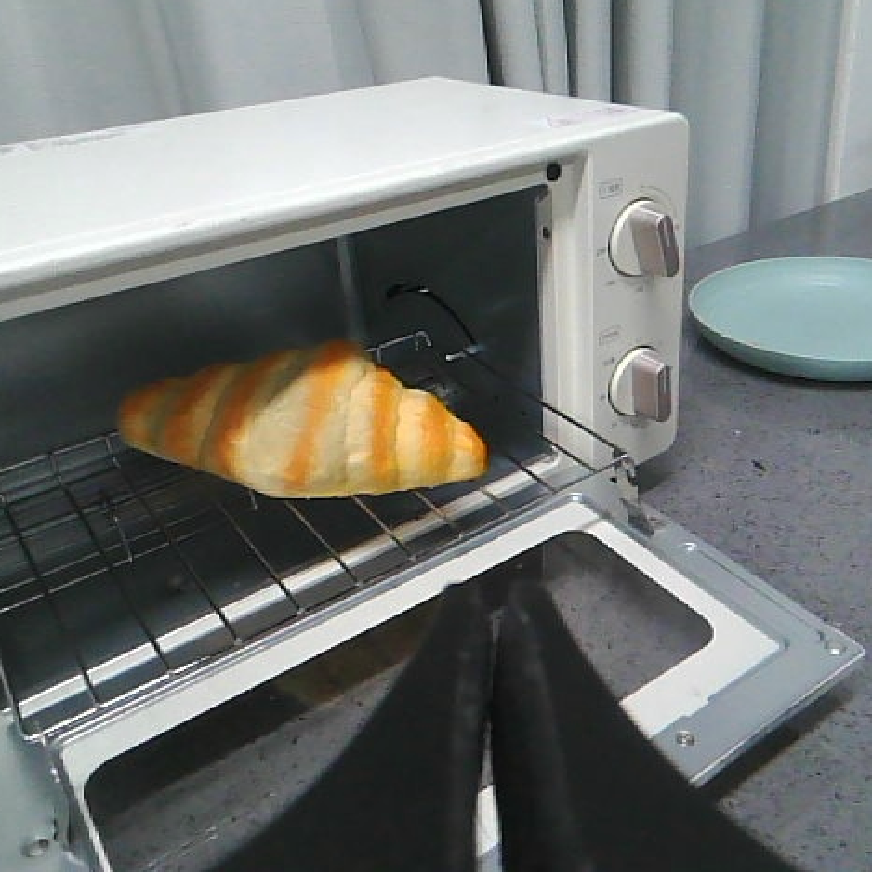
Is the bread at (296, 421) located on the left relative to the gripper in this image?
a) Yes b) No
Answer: a) Yes
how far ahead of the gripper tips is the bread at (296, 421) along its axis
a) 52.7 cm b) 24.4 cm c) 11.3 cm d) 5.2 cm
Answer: b) 24.4 cm
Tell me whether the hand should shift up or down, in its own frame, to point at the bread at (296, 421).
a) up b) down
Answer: b) down
